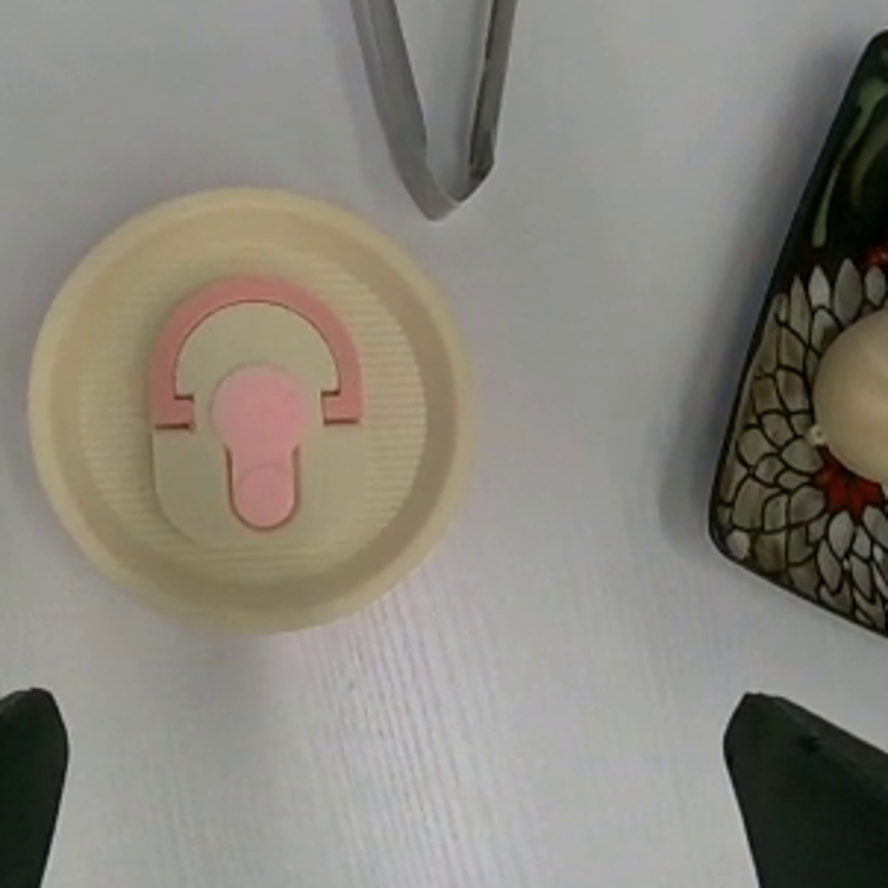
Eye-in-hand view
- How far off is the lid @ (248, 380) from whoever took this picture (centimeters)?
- 29.5 cm
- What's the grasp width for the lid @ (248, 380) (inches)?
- 4.5 in
